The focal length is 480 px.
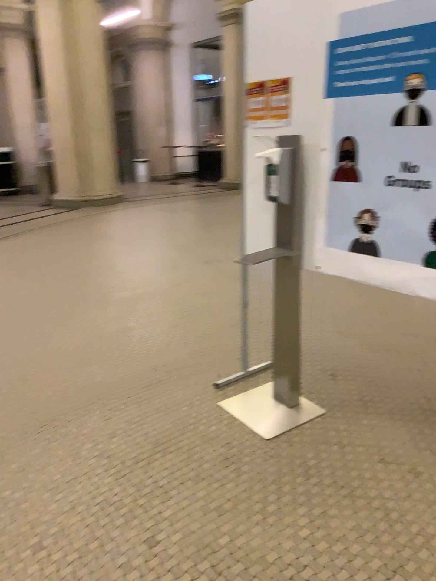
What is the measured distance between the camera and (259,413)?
244 centimetres

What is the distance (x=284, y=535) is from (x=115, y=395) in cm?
128

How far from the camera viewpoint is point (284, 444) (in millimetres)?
2191

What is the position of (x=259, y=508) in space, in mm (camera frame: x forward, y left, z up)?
(1824, -158, -849)

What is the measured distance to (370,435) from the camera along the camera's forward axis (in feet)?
7.36

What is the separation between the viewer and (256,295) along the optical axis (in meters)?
4.27

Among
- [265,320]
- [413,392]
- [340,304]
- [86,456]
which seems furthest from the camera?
[340,304]

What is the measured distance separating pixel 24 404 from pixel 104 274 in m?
2.45

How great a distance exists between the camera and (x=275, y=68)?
85.7 inches

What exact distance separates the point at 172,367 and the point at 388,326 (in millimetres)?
1621

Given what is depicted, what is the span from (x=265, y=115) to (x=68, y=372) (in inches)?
73.6

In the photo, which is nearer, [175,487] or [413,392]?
[175,487]

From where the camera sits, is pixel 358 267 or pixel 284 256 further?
pixel 284 256

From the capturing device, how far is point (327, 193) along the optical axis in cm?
209

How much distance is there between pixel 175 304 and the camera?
4035 mm

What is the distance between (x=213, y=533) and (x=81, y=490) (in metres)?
0.58

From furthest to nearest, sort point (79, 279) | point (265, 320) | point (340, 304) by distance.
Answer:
point (79, 279) > point (340, 304) > point (265, 320)

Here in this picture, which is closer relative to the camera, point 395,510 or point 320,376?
point 395,510

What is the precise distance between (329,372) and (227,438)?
34.3 inches

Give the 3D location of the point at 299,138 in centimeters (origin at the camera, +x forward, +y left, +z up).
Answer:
(212, -36, 64)

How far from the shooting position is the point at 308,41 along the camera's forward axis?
6.59 ft

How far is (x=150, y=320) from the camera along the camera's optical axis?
3713 millimetres

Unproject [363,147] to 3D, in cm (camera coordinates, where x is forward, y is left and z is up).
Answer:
(190, -58, 54)
